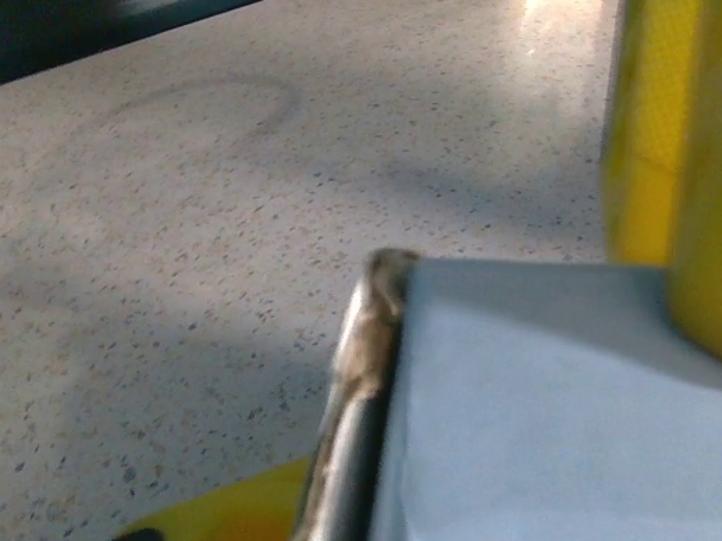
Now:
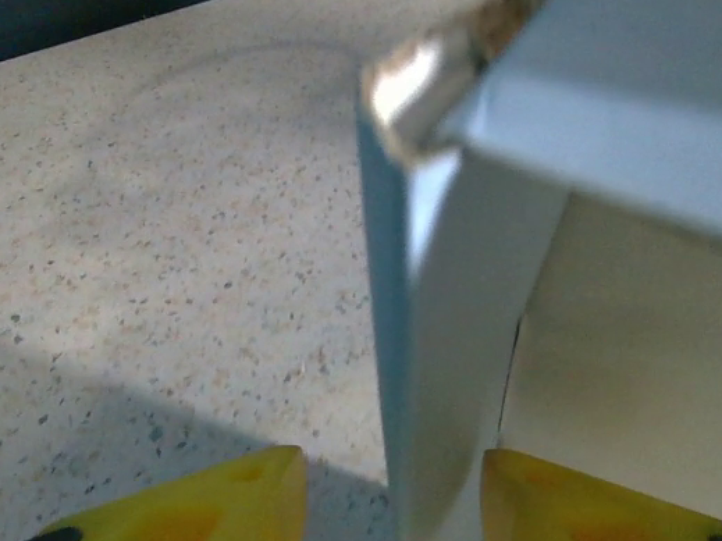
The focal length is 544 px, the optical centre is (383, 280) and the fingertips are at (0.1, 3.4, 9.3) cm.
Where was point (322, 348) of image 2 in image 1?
[282, 385]
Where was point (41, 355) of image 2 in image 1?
[14, 404]
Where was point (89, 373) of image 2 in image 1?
[62, 419]
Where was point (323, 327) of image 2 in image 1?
[283, 365]
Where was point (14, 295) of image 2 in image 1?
out of view
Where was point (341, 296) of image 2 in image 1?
[299, 334]
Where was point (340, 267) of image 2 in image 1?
[297, 306]
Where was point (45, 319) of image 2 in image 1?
[16, 367]
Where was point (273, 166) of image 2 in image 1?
[232, 205]
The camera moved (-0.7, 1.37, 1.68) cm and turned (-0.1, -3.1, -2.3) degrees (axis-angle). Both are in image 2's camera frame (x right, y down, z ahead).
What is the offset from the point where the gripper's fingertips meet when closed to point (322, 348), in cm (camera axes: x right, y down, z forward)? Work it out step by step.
In image 1: (282, 385)
Lens distortion: small
Corrected for the turn = (282, 385) rotated by (0.1, 3.1, 2.3) degrees = (308, 380)
Shift in y = 380 − 348 = 32 px
Pixels from centre = 380 − 280 = 100 px
Depth = (focal length × move down − pixels from centre × move ahead) / shift = (544 × 1.37 − 100 × 1.68) / 32 = (745.28 − 168) / 32 = 577.28 / 32 = 18.0 cm
Right of the camera = (x − centre x) × depth / focal length = (322 − 383) × 18.0 / 544 = -2.0 cm
Down from the camera = (y − centre y) × depth / focal length = (348 − 280) × 18.0 / 544 = 2.2 cm
From the fingertips = (right, down, depth) − fingertips = (-2.0, 2.2, 18.0) − (0.1, 3.4, 9.3) = (-2.1, -1.2, 8.7) cm
Between the fingers? no
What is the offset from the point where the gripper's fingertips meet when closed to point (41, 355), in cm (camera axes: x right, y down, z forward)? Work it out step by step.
In image 1: (14, 404)
Lens distortion: small
Corrected for the turn = (14, 404) rotated by (0.1, 3.1, 2.3) degrees = (51, 385)
Shift in y = 385 − 355 = 30 px
Pixels from centre = 385 − 280 = 105 px
Depth = (focal length × move down − pixels from centre × move ahead) / shift = (544 × 1.37 − 105 × 1.68) / 30 = (745.28 − 176.4) / 30 = 568.88 / 30 = 19.0 cm
Right of the camera ≈ -12.1 cm
Down from the camera ≈ 2.7 cm
From the fingertips = (right, down, depth) − fingertips = (-12.1, 2.7, 19.0) − (0.1, 3.4, 9.3) = (-12.2, -0.7, 9.7) cm
Between the fingers? no
